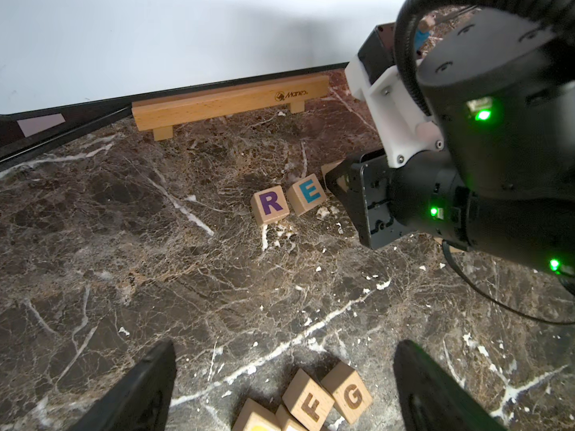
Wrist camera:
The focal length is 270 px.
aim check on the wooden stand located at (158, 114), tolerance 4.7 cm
No.
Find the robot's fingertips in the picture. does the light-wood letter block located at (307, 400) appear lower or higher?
Lower.
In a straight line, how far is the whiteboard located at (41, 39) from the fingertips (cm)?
24.2
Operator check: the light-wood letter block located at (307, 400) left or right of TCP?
right
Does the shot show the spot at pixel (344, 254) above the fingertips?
Yes.
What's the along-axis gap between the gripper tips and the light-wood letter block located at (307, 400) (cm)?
7.1
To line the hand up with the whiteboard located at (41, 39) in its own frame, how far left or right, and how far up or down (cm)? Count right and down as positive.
[-16.4, -9.8]
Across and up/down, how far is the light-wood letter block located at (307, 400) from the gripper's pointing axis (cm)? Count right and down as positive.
[2.3, 15.8]
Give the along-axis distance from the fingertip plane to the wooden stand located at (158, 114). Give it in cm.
17.6
